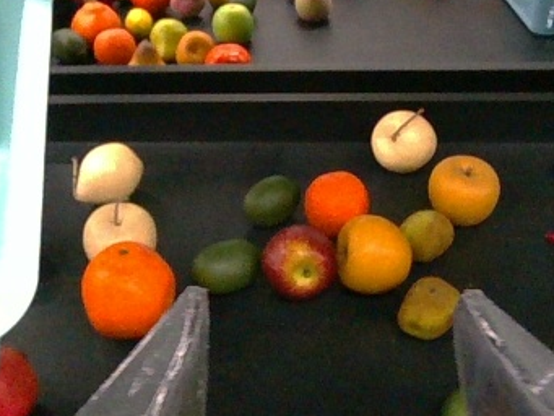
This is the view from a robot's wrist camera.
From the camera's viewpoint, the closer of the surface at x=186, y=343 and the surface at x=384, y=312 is the surface at x=186, y=343.
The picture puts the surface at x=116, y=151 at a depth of 88.1 cm.
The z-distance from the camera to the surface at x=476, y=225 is 84.0 cm.
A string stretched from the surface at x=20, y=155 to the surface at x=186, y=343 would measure 29.3 cm.
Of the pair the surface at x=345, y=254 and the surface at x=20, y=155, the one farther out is the surface at x=345, y=254.
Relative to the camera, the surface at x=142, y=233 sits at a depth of 74.0 cm.
